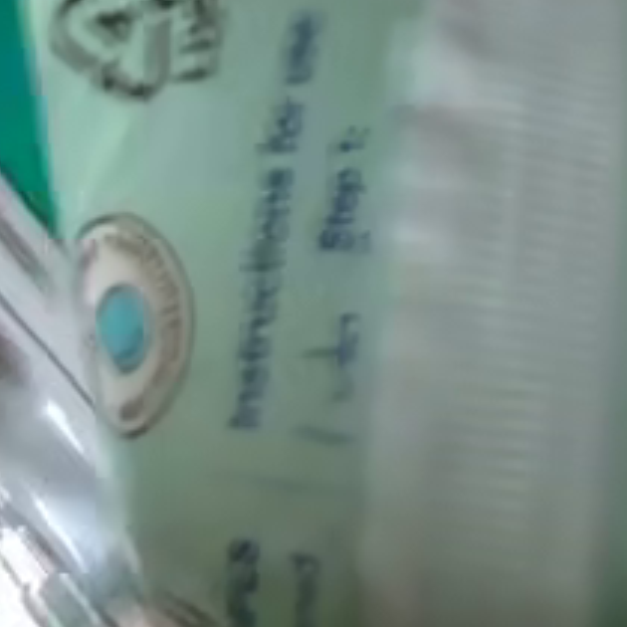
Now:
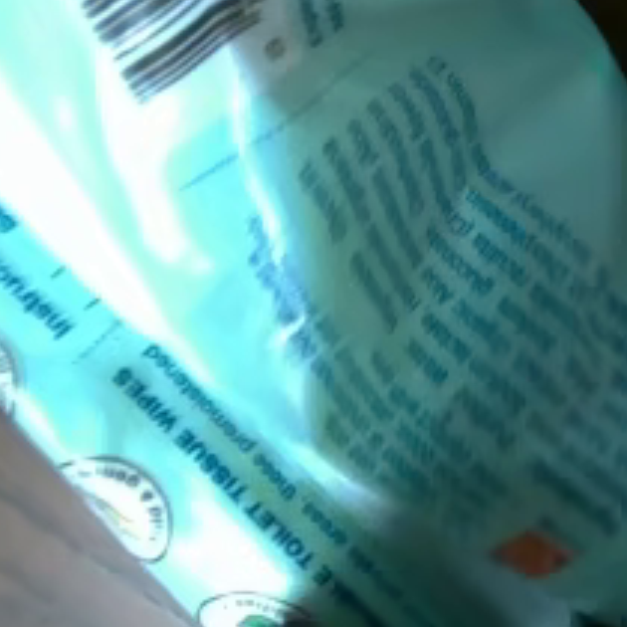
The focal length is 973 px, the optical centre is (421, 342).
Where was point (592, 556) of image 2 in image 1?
out of view
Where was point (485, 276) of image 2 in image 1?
out of view
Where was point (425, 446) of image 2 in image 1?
out of view
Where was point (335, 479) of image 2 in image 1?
out of view
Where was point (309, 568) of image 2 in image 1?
out of view
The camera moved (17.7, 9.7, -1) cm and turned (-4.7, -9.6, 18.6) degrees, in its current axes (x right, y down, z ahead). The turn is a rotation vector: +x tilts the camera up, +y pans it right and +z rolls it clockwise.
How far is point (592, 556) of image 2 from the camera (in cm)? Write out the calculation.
Same point in image 1: out of view, so can't triangulate
Depth by eye ≈ 8.5 cm
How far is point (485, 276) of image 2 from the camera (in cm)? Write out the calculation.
Same point in image 1: out of view, so can't triangulate
Depth by eye ≈ 8.2 cm
